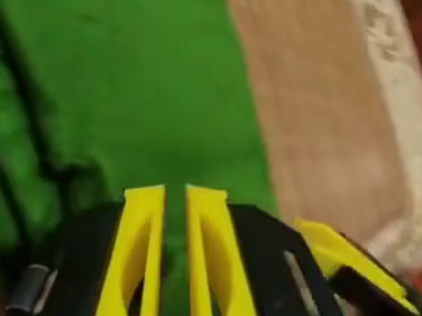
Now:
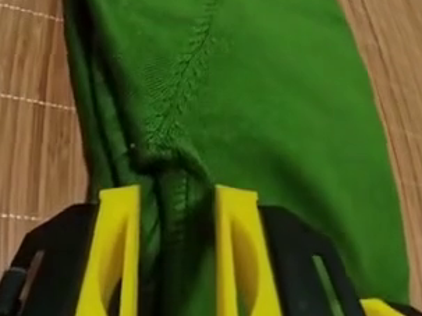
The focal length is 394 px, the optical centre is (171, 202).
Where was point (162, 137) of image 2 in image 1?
moved
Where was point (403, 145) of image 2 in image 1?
[275, 107]
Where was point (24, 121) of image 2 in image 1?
out of view
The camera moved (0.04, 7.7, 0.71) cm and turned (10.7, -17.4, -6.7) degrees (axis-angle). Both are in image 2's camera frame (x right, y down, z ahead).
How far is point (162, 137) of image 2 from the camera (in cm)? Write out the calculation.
Same point in image 1: it moved, so can't triangulate
Estimated depth ≈ 25.6 cm
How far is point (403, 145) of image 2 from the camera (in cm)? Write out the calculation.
Same point in image 1: (275, 107)
Lens distortion: too large to triangulate
Estimated depth ≈ 55.1 cm
